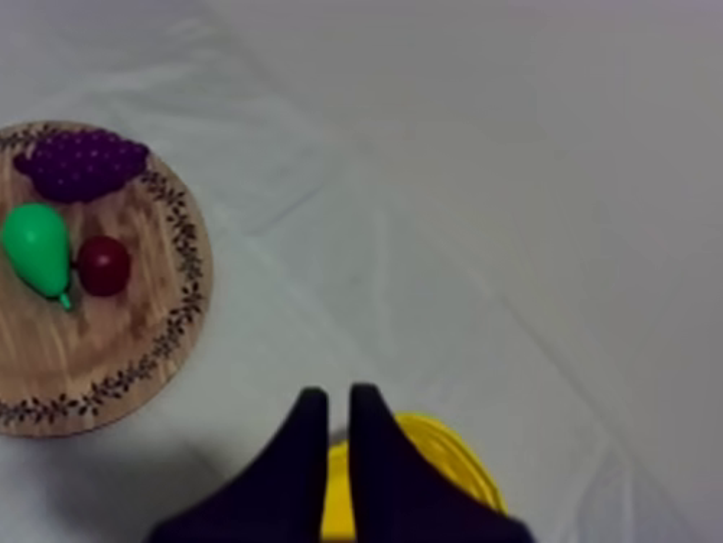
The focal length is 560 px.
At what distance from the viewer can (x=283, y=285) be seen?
51.1 centimetres

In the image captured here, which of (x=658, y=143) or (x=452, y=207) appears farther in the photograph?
(x=452, y=207)

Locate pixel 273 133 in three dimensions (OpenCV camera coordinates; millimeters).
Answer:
(-94, -148, 585)

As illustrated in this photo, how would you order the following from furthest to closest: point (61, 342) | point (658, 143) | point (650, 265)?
point (650, 265)
point (658, 143)
point (61, 342)

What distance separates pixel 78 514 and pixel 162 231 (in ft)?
0.83

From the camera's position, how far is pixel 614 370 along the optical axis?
0.57 metres

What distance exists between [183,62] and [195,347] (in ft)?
1.09

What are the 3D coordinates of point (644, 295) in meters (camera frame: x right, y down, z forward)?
(0.284, 0.024, 0.514)

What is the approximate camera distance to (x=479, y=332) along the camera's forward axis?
1.889 ft

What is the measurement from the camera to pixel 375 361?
1.683ft

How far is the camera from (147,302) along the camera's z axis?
44.5cm

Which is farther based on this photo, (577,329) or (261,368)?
(577,329)

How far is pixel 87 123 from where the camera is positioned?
0.49 meters

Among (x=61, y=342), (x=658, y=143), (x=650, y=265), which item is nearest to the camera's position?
(x=61, y=342)

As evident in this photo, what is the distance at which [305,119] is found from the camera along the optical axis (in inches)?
24.09

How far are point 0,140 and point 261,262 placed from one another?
0.29 meters

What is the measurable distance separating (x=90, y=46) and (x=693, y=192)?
0.64m

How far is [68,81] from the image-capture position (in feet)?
1.67

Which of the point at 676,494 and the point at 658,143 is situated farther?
the point at 676,494

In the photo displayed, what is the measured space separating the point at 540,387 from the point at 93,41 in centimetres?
62.9

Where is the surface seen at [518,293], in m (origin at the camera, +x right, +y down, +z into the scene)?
(0.175, 0.025, 0.610)

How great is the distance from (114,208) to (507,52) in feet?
1.29

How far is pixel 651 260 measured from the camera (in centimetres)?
49.4
